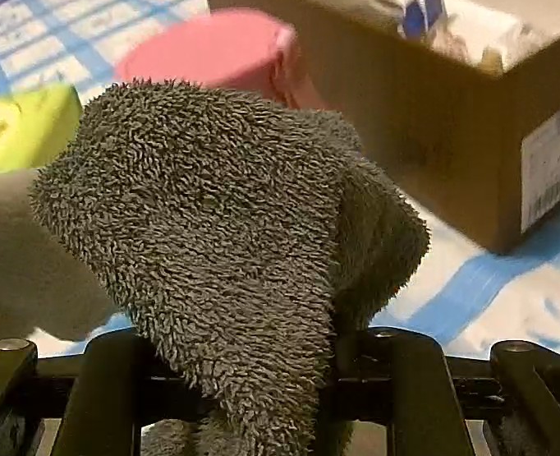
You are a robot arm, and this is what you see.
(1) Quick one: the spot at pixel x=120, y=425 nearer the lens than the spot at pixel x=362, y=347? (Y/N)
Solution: Y
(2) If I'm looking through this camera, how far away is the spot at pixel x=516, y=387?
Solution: 8.0 cm
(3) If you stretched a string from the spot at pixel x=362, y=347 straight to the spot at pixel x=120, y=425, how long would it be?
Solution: 4.2 cm
